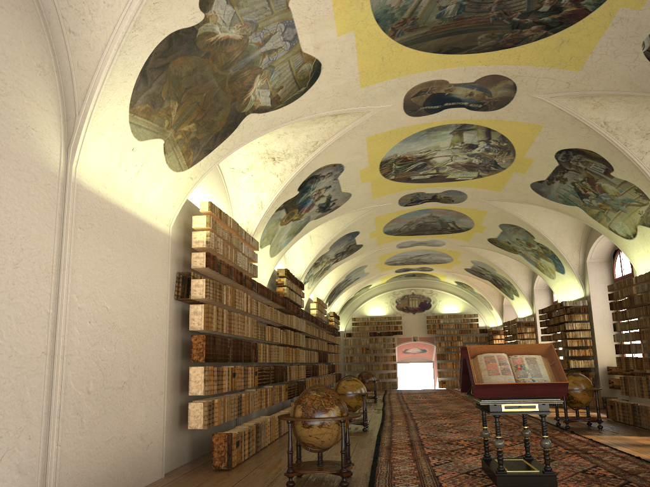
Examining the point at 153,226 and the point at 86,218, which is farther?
the point at 153,226

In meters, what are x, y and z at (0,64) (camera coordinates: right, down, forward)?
(-3.33, -1.95, 5.78)

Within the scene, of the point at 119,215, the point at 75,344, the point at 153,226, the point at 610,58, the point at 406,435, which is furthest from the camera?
the point at 406,435

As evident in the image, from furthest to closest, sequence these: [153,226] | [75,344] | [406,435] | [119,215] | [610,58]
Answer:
[406,435]
[610,58]
[153,226]
[119,215]
[75,344]

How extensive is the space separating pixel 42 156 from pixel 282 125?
18.3 feet

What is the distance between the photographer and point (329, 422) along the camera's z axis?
27.0 ft

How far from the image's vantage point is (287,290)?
18110mm

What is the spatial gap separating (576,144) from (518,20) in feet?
16.8

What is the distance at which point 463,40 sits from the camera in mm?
10260

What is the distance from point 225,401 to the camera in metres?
10.9

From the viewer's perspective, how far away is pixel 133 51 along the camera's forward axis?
6933mm

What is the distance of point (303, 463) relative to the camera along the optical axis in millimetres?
8769

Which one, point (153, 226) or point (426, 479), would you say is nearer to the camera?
point (426, 479)

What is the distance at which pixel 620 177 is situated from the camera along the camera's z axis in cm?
1408

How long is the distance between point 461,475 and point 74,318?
6.03 metres

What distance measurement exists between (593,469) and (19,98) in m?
9.46

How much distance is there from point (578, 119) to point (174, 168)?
352 inches

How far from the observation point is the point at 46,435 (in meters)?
6.26

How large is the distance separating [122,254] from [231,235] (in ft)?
12.6

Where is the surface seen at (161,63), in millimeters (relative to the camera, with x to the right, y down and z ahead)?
(-2172, -2550, 7479)

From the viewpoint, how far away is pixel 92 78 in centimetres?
676

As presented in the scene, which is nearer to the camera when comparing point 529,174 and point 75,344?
point 75,344

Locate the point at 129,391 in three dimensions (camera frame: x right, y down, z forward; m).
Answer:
(-2.82, 1.98, 8.12)
